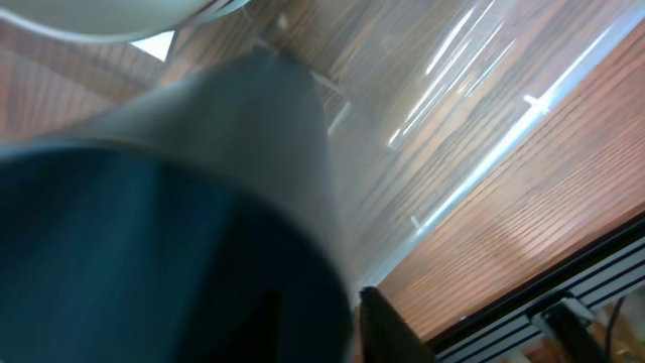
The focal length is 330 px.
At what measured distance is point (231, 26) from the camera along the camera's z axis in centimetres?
20.0

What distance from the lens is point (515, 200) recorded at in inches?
10.78

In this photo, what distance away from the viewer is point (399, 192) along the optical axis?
26.9 centimetres

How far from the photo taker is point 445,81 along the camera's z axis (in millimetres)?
221

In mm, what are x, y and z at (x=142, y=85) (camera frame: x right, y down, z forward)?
(-122, -66, 219)

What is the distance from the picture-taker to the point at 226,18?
0.651 feet

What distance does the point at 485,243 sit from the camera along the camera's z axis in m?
0.299

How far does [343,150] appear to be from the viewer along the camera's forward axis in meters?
0.248

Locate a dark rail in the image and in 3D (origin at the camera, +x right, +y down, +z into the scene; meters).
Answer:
[564,292], at (0.227, 0.104, 0.306)

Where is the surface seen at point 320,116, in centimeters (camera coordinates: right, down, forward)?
(-0.2, -4.7, 23.2)

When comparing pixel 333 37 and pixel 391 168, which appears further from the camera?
pixel 391 168

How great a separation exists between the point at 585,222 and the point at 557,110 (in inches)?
4.73

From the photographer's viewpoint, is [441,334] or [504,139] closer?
[504,139]

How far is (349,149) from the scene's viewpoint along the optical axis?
247 millimetres

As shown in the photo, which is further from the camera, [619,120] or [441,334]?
[441,334]

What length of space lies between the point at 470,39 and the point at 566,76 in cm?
7.5

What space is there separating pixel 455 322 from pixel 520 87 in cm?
25.8

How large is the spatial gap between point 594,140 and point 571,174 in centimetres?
3.0
